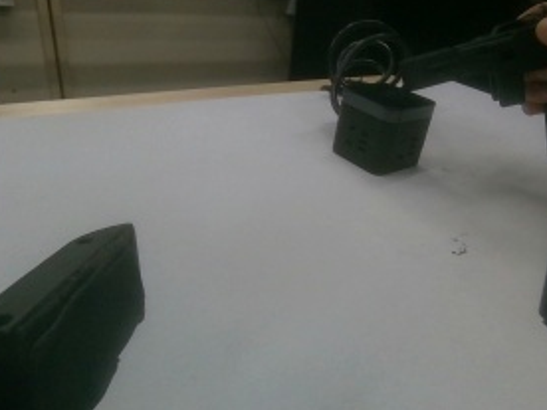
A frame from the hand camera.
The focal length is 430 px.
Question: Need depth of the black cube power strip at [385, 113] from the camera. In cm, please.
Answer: 32

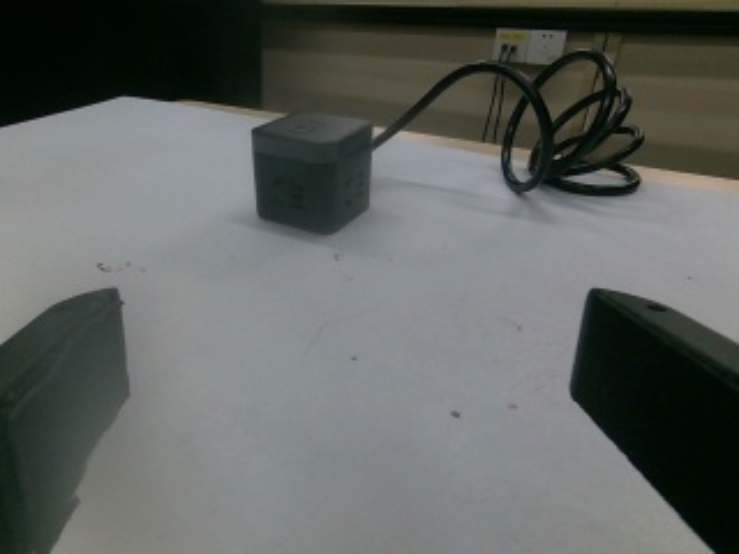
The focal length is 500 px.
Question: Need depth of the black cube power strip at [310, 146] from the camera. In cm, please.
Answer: 28

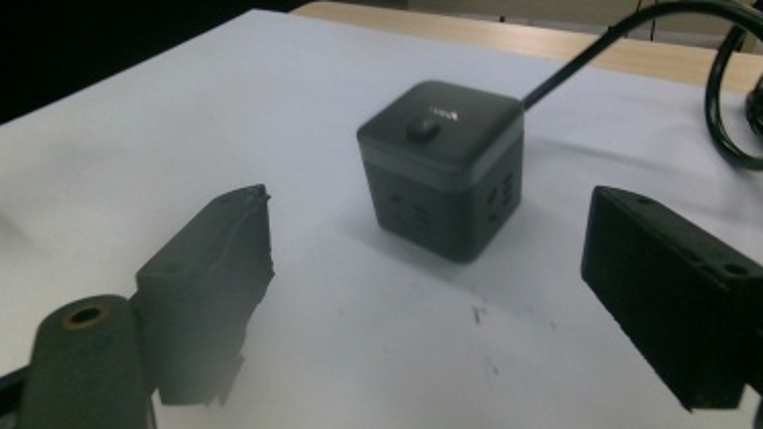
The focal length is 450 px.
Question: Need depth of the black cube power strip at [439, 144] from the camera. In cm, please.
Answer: 18

